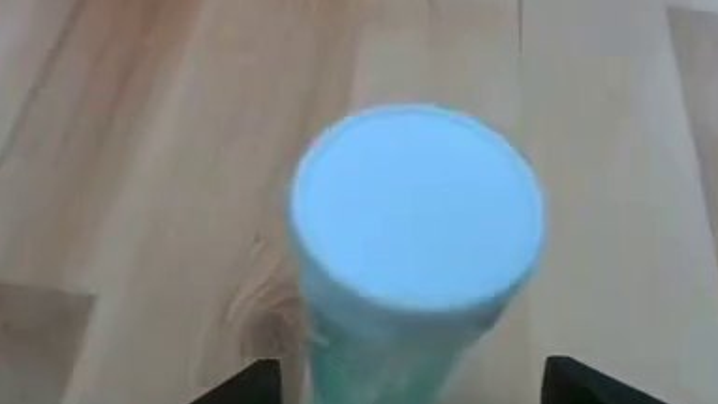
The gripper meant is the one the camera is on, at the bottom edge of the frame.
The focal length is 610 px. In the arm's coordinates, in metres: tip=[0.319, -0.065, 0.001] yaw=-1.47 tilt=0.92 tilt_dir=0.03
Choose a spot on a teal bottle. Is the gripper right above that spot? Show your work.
Teal bottle: pixel (406, 284)
Going straight down, the gripper lands at: (420, 388)
Gap right in the image ≈ -0.011 m
Gap up in the image ≈ -0.013 m (measured parallel to the ground, though from here the point appears above the landing spot)
Image right, in the arm's axes = (cos(yaw), sin(yaw)) = (cos(-1.47), sin(-1.47)) = (0.101, -0.995)
Image up, in the arm's axes = (-sin(yaw), cos(yaw)) = (0.995, 0.101)
Move = gap right × image right + gap up × image up = -0.011 × (0.101, -0.995) + (-0.013) × (0.995, 0.101) = (-0.014, 0.010) m
Goal = tip + move = (0.319, -0.065) + (-0.014, 0.010) = (0.305, -0.055) m
Distance to move = √((-0.014)² + 0.010²) = 0.017 m
Lined up (within 0.02 m)? 0.017 < 0.02, so yes
